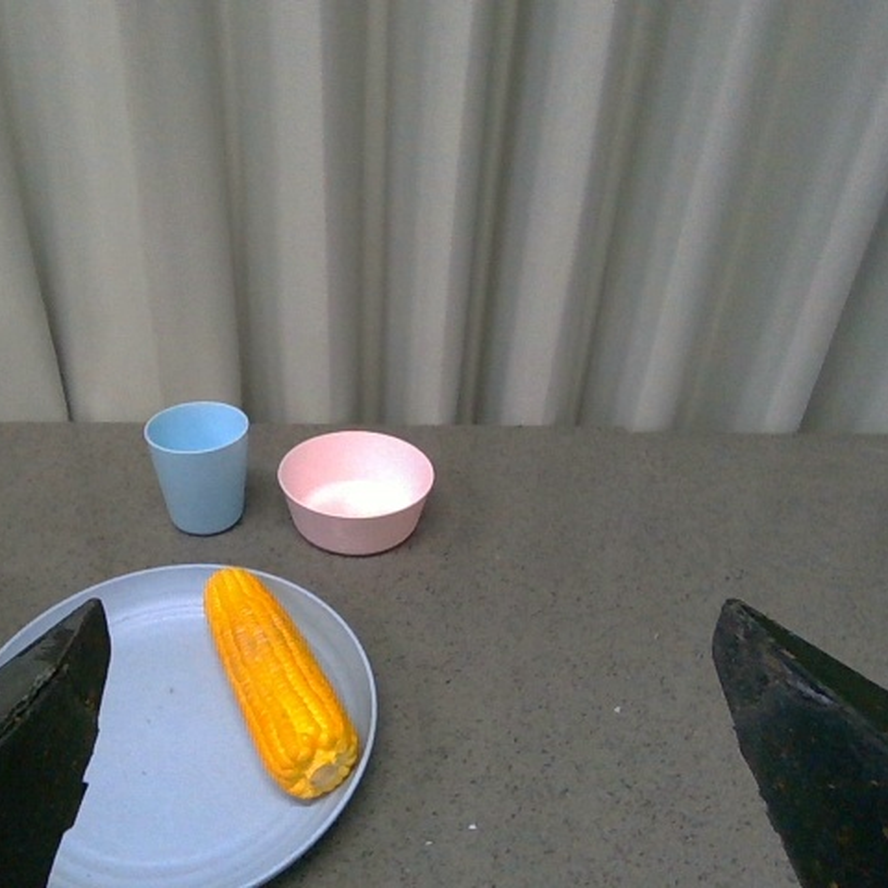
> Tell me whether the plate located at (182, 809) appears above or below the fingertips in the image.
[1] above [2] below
2
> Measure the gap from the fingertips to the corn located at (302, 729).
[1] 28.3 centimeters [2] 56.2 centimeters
1
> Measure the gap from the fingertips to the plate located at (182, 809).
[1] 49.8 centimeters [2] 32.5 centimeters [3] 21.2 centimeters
2
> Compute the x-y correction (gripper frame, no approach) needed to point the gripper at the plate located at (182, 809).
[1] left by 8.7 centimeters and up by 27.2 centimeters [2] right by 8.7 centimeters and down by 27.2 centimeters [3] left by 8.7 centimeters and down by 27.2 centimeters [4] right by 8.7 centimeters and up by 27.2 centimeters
3
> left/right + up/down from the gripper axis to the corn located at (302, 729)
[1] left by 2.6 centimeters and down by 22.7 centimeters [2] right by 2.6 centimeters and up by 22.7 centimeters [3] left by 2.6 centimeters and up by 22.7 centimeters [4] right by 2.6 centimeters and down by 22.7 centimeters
1
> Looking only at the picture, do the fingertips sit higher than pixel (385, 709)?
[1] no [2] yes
2
